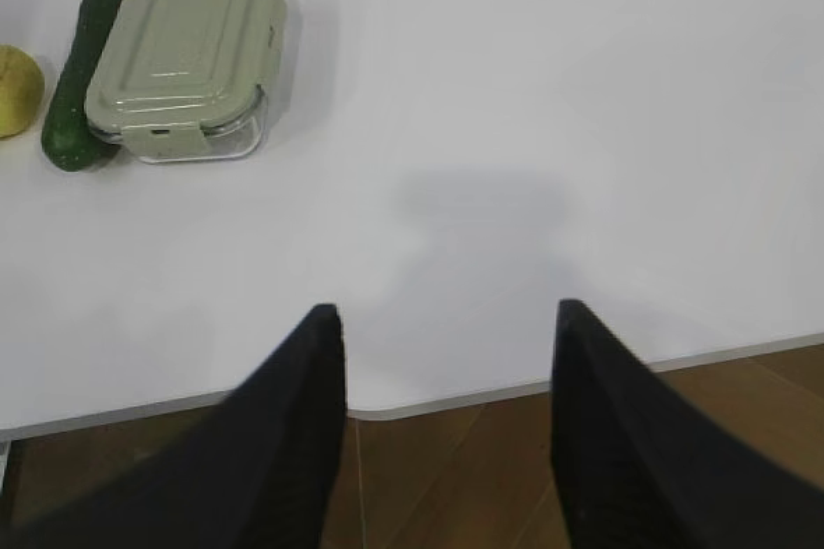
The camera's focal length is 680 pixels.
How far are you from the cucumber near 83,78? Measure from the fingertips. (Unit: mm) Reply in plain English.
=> From the fingertips, the distance to the cucumber near 83,78 comes to 402 millimeters.
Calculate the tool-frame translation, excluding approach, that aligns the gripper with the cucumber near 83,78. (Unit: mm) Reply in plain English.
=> The in-plane displacement from the gripper axis to the cucumber near 83,78 amounts to 220 millimeters to the left and 34 millimeters down.
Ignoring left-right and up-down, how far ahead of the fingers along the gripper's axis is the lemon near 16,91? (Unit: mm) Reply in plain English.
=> Projected onto the approach axis, the distance from the fingertips to the lemon near 16,91 comes to 348 millimeters.
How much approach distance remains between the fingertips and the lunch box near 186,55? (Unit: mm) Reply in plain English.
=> The fingertips would draw even with the lunch box near 186,55 after a forward move of 315 millimeters.
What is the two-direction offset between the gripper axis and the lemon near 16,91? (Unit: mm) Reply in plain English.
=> Aligning the claw with the lemon near 16,91 in gripper coordinates takes 272 millimeters to the left and 46 millimeters down.
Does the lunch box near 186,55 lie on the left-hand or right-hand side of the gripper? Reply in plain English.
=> To reach the lunch box near 186,55, the hand has to go left.
